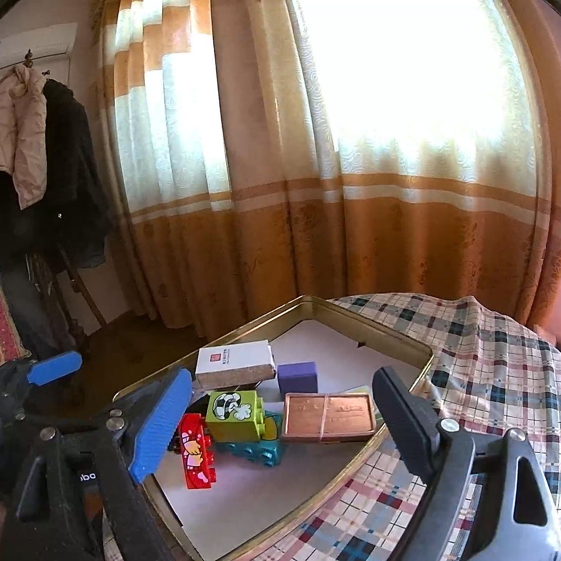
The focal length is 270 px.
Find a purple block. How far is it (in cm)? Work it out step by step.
Position in the image: (297, 376)
Opposite edges: (278, 382), (317, 377)
Apparent span = sqrt((317 - 278)**2 + (382 - 377)**2) = 39 px
Actual span ~ 3.8 cm
Depth = focal length * actual span / apparent span = 270 * 3.8 / 39 = 26.3 cm
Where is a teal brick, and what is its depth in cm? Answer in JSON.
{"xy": [254, 449], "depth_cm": 18.8}
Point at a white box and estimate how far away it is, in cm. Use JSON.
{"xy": [233, 363], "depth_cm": 25.0}
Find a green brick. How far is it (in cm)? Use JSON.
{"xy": [235, 410], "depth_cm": 18.4}
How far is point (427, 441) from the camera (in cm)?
6.3
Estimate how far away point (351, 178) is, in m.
0.592
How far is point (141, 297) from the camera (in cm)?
152.1
